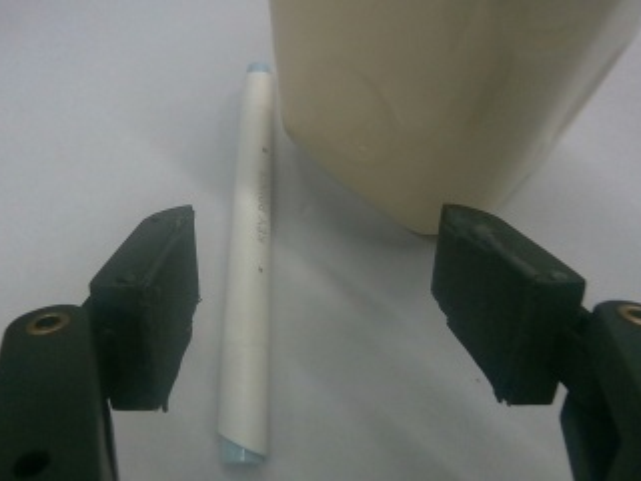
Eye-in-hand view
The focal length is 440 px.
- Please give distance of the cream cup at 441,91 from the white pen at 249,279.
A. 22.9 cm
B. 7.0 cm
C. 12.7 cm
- B.
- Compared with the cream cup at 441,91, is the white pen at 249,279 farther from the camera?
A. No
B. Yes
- B.
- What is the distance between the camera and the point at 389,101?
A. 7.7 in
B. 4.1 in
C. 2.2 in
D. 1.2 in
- B.
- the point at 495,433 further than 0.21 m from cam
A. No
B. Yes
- A.
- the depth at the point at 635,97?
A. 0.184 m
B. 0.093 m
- A.
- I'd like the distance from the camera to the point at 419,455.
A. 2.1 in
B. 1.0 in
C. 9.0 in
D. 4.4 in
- D.
